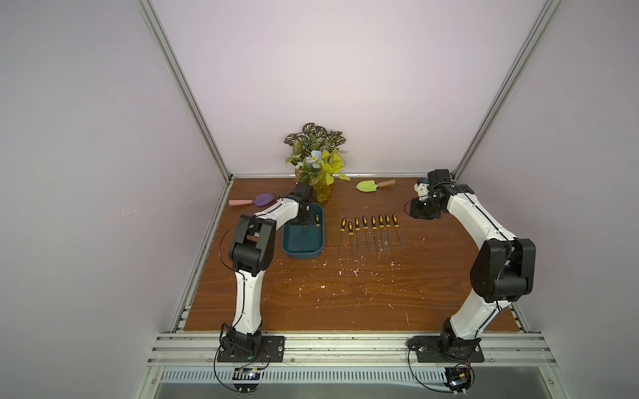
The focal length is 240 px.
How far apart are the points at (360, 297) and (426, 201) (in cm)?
40.3
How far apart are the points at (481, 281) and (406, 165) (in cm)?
81.2
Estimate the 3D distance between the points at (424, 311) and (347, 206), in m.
0.518
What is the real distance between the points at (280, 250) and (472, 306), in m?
0.620
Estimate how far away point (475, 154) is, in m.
1.128
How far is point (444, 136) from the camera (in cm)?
109.7
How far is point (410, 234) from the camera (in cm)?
102.4
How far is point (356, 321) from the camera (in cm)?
80.6
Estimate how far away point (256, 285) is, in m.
0.611
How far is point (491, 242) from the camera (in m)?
0.485
